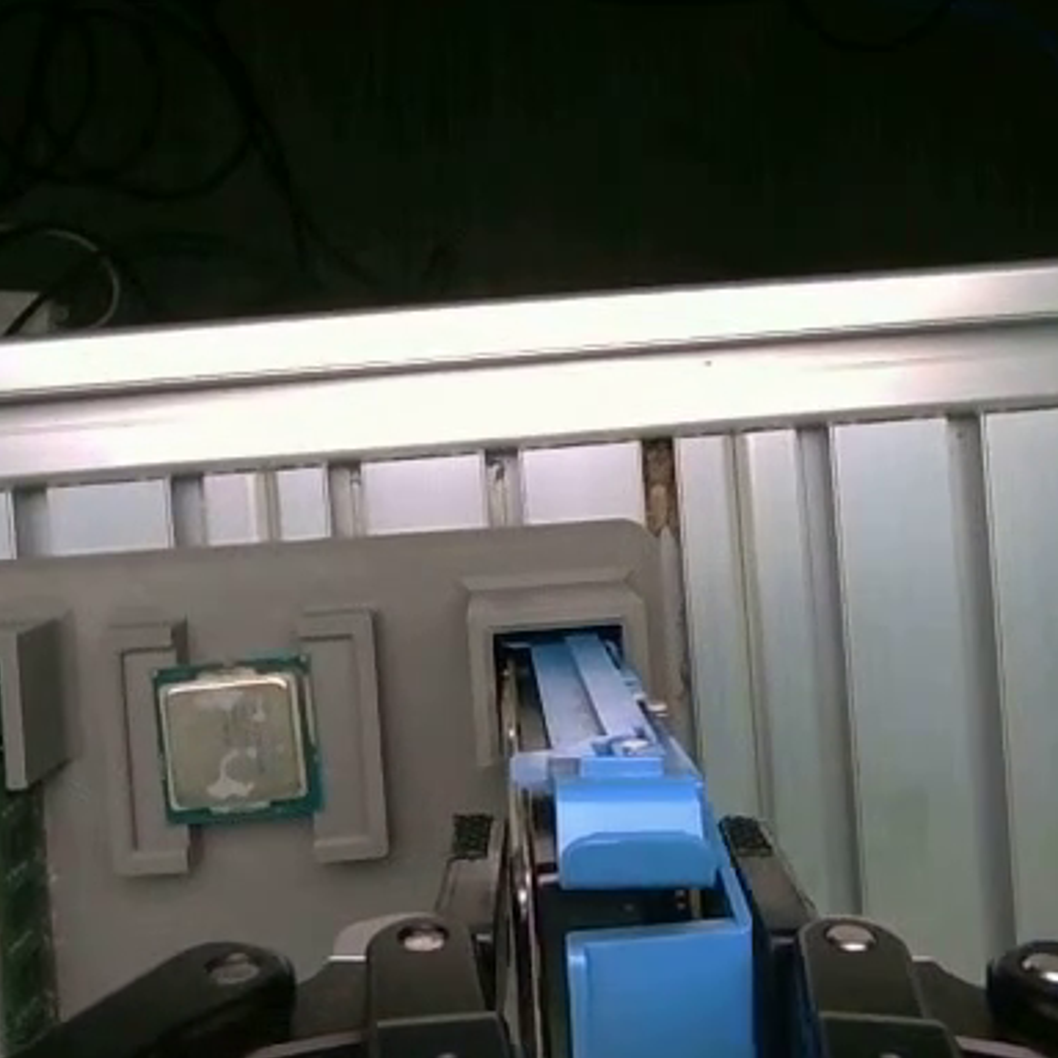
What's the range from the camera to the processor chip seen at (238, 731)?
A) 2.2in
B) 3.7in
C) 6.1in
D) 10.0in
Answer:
D)
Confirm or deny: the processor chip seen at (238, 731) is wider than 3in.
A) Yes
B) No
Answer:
B)
